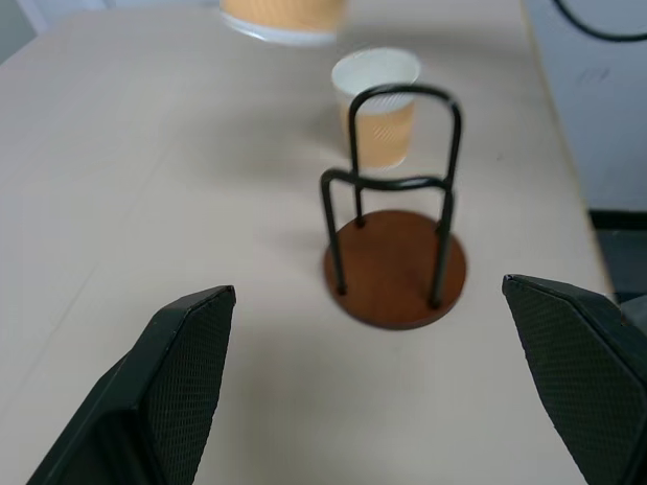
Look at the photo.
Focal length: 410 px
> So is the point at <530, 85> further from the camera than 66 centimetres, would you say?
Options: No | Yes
No
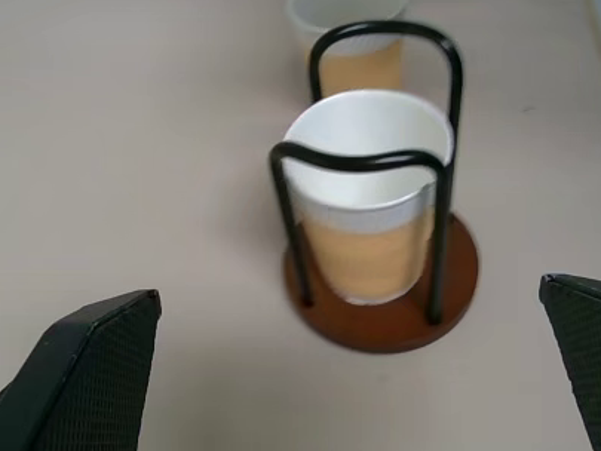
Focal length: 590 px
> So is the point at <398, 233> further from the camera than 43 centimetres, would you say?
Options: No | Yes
No
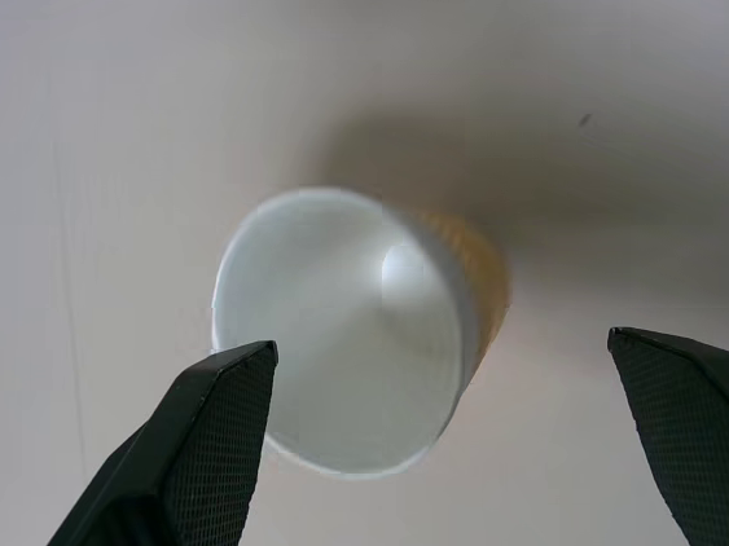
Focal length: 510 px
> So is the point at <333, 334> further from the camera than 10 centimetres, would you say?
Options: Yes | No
Yes
